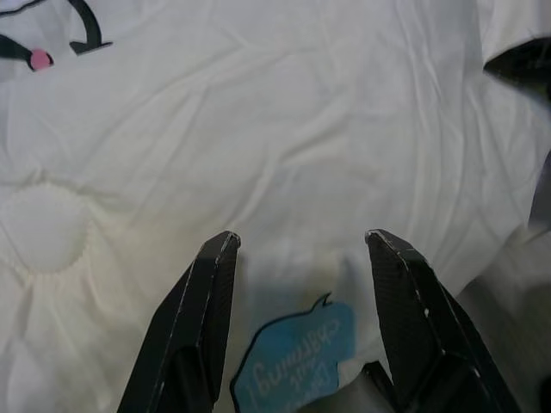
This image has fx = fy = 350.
How far off is the surface at <52, 210> from whoever took this picture? Round it.
About 0.13 m.
How far off is the surface at <3, 369> from whoever took this picture? Round it.
About 0.12 m.
How far off is the surface at <33, 236> from whoever took this picture? Round it.
About 0.13 m.
How far off is the surface at <322, 161> from whoever took this picture? Round it.
About 0.15 m.
How far off is the surface at <265, 244> from whoever took this picture? Round it.
About 0.14 m.
How far off is the surface at <17, 358> from whoever took this picture? Round it.
About 0.12 m.
